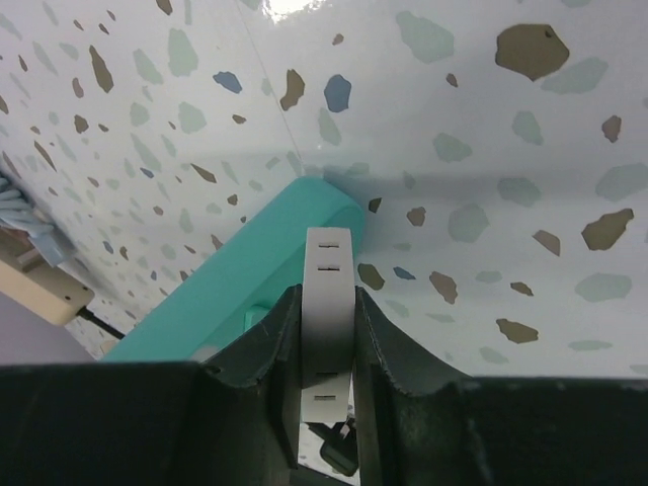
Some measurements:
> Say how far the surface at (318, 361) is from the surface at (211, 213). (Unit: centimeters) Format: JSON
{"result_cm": 15.6}
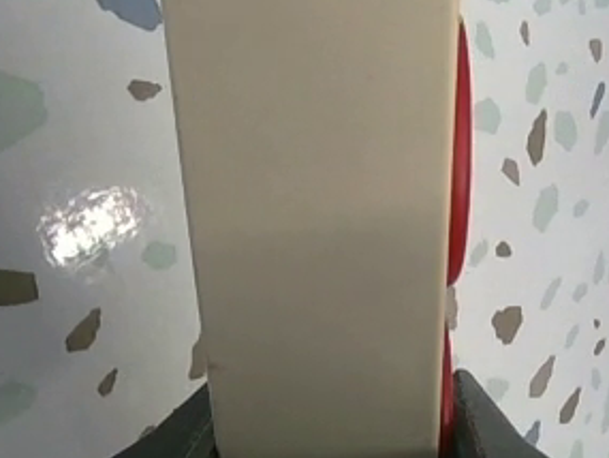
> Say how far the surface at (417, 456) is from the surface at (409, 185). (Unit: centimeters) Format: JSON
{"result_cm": 3.7}
